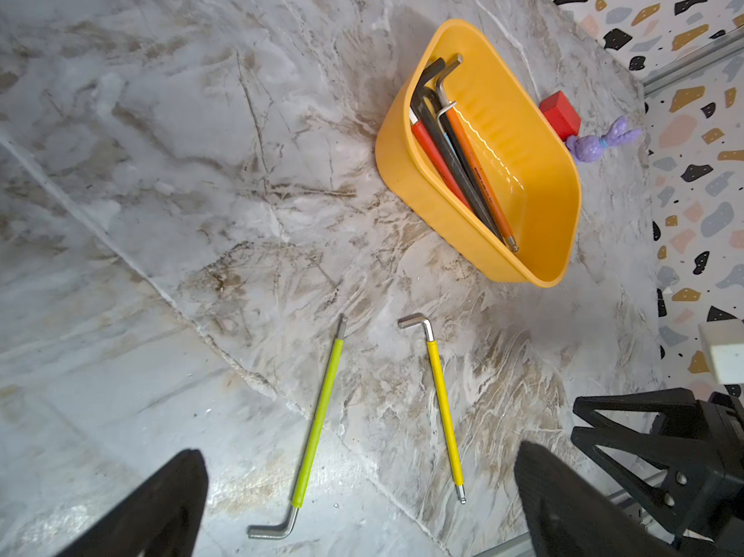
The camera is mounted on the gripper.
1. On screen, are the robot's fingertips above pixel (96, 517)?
Yes.
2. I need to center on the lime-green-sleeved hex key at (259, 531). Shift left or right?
Left, I think.
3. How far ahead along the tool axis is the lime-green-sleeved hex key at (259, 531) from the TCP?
The lime-green-sleeved hex key at (259, 531) is 69 millimeters ahead.
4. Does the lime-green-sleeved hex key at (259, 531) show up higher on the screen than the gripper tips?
No.
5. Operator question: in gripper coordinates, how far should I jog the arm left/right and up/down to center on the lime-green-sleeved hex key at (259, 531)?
The alignment correction needed for the lime-green-sleeved hex key at (259, 531) in the gripper's own frame is 74 millimeters left and 168 millimeters down.
